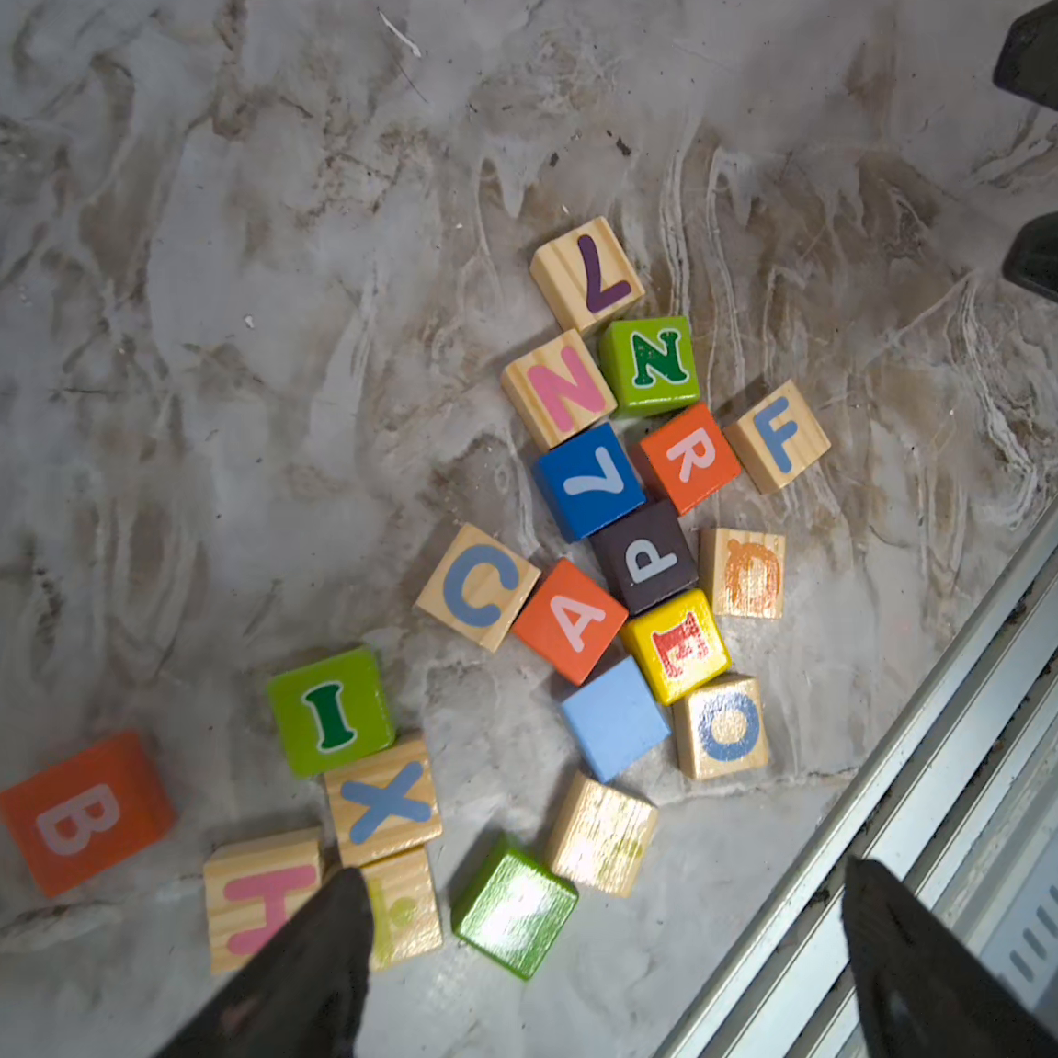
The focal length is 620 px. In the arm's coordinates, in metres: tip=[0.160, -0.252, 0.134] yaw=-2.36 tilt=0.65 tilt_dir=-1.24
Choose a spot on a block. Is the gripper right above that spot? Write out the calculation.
Block: at (569, 620)
Going straight down, the gripper lands at: (500, 740)
Error right in the picture ~ 0.020 m
Error up in the picture ~ 0.039 m
Picture right, in the arm's axes = (cos(yaw), sin(yaw)) = (cos(-2.36), sin(-2.36)) = (-0.710, -0.704)
Picture up, in the arm's axes = (-sin(yaw), cos(yaw)) = (0.704, -0.710)
Move = error right * picture right + error up * picture up = 0.020 * (-0.710, -0.704) + 0.039 * (0.704, -0.710) = (0.013, -0.042) m
New position = tip + move = (0.160, -0.252) + (0.013, -0.042) = (0.173, -0.294) m
Distance to move = sqrt(0.013**2 + (-0.042)**2) = 0.044 m
Lined up (within 0.02 m)? 0.044 >= 0.02, so no
